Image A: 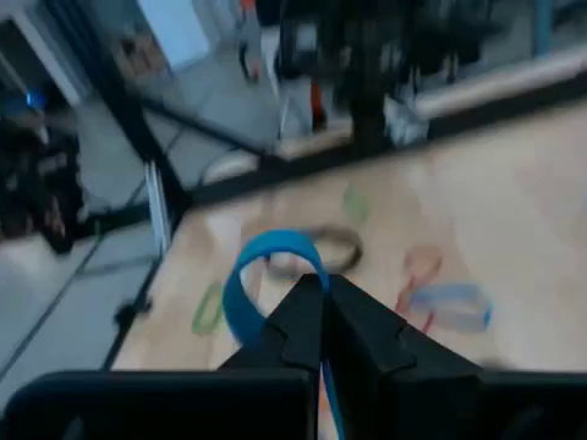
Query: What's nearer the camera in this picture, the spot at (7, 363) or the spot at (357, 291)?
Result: spot at (357, 291)
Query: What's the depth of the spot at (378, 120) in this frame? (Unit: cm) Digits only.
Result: 61.4
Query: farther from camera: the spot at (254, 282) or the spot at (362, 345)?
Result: spot at (254, 282)
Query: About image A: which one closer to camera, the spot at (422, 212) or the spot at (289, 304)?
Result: spot at (289, 304)
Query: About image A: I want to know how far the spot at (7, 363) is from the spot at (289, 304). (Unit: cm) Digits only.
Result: 253.9
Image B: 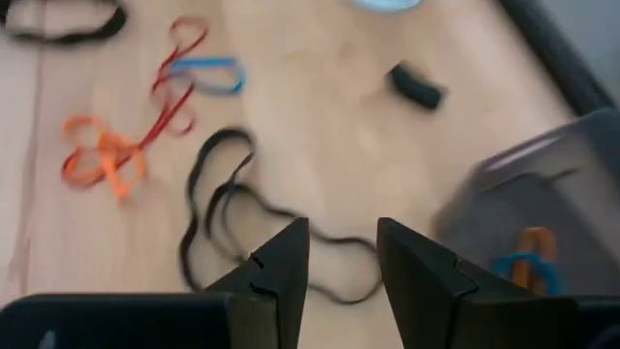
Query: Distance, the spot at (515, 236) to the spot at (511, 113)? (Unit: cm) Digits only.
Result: 11.9
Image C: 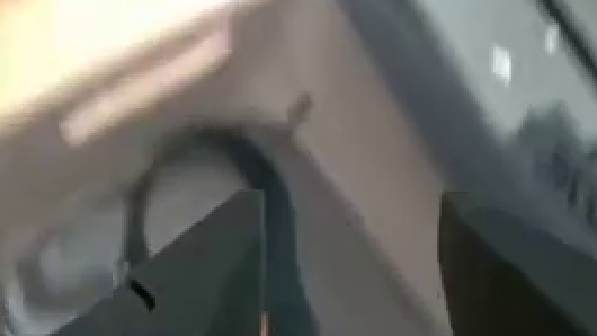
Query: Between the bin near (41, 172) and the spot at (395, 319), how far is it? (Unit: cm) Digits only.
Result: 13.8
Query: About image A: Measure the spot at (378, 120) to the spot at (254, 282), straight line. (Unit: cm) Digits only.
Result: 31.6
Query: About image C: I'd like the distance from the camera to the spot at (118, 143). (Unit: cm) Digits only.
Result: 21.7
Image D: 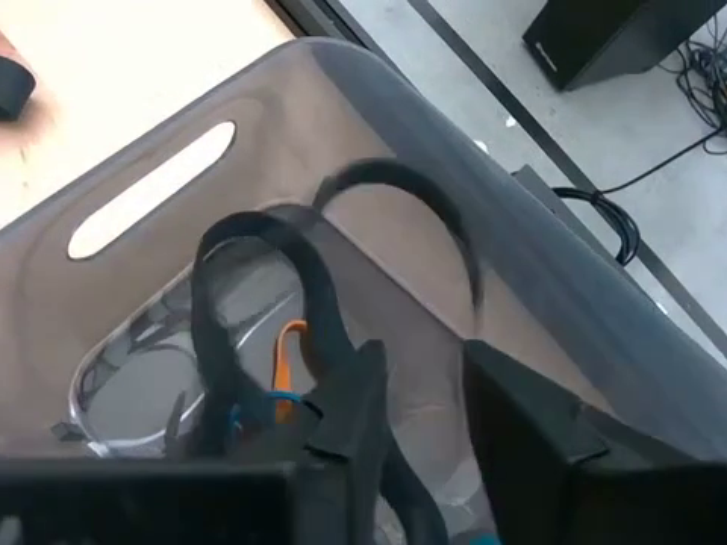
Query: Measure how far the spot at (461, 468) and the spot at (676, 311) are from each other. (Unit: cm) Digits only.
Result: 152.1
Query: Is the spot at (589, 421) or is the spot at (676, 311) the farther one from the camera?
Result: spot at (676, 311)
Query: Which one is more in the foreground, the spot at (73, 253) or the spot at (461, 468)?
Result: spot at (73, 253)
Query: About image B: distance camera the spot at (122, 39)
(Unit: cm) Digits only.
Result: 32.3
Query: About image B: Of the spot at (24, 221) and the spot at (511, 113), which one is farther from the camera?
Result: spot at (511, 113)
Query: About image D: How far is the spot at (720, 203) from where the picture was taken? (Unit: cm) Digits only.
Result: 166.8
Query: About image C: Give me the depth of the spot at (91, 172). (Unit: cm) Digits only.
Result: 22.5
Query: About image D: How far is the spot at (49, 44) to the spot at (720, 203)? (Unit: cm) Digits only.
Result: 201.6
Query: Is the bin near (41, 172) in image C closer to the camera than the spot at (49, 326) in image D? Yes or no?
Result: No
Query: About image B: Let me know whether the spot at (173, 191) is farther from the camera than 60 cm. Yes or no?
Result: No
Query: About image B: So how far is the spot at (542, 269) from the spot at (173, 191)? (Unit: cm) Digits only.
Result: 29.2
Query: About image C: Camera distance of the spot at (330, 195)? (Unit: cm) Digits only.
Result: 27.5
